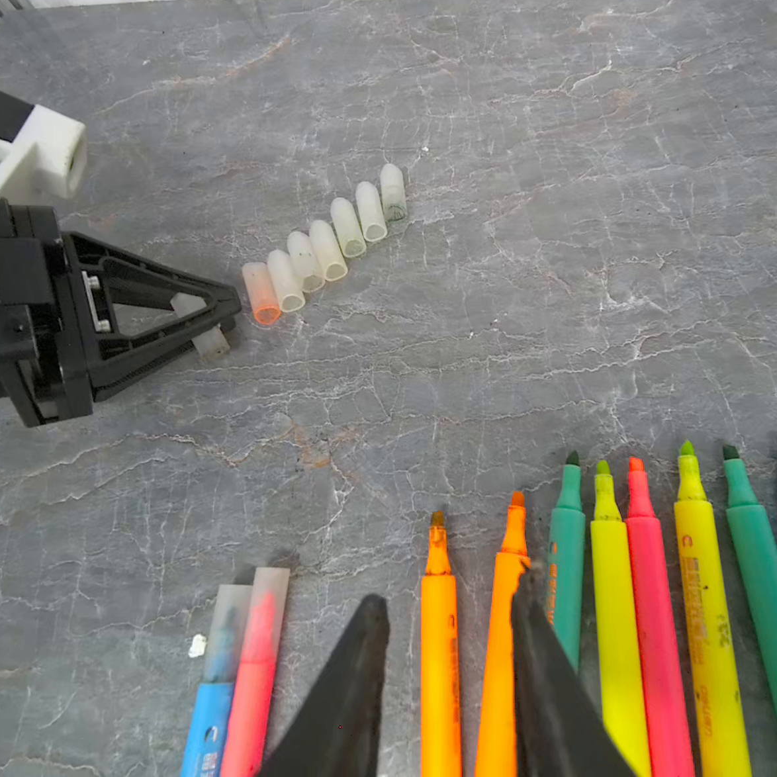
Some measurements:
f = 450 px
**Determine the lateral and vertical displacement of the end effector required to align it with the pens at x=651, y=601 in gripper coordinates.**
Move 0.084 m to the right and 0.072 m down.

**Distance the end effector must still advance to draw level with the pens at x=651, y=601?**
That'd be 0.057 m.

